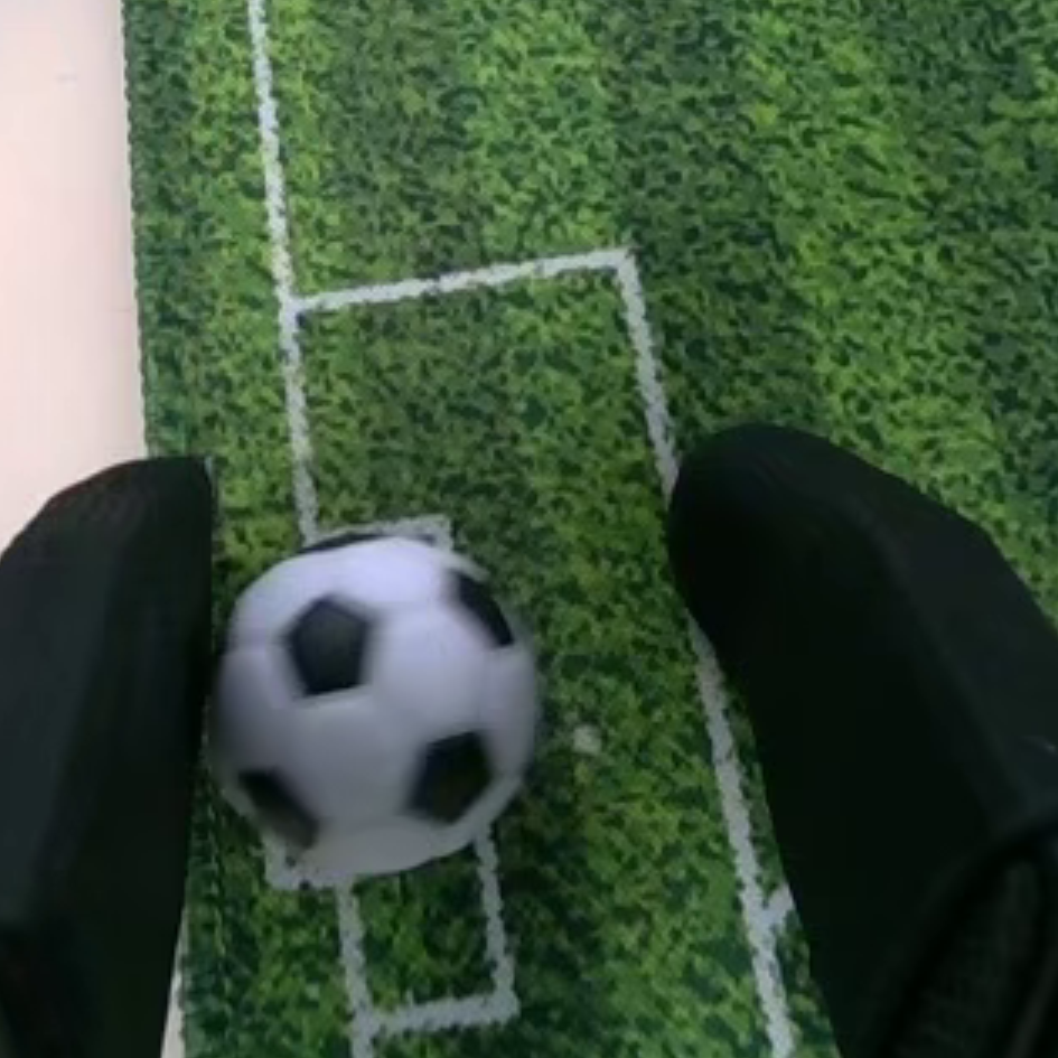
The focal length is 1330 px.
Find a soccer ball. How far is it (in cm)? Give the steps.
Location: (377, 673)
Edge pixels: (374, 539), (374, 871)
Size in the image = 871 − 539 = 332 px
Actual size ≈ 2.2 cm
Distance = focal length × actual size ÷ size in the image = 1330 × 2.2 ÷ 332 = 8.8 cm
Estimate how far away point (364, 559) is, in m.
0.093
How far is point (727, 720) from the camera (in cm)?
10.1
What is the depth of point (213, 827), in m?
0.102
